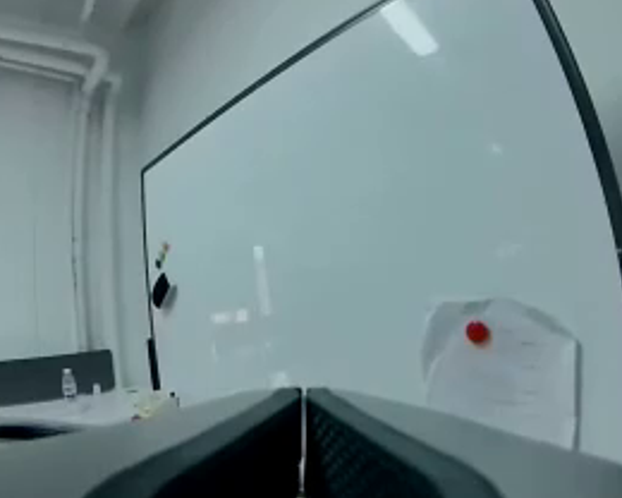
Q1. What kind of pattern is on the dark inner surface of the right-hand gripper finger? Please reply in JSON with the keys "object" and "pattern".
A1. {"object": "right-hand gripper finger", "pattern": "fine crosshatched texture"}

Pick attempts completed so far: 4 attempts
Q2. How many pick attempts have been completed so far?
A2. So far, 4 attempts have been completed.

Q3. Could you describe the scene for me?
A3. The view looks up at a big, dark-framed whiteboard on a pale wall, with a sheet of paper held to it by a red round magnet or pin. To the left there is a white table with a bottle and some small items, and pipes run along the wall behind it. The tips of a dark gripper show at the bottom edge.

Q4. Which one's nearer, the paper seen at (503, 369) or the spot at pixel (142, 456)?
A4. the spot at pixel (142, 456)

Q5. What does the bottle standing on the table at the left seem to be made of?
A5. It seems to be made of clear plastic.

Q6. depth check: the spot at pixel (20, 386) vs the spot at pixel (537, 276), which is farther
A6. the spot at pixel (20, 386)

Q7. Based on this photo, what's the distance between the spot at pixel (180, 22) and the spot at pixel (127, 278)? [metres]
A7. about 1.58 m

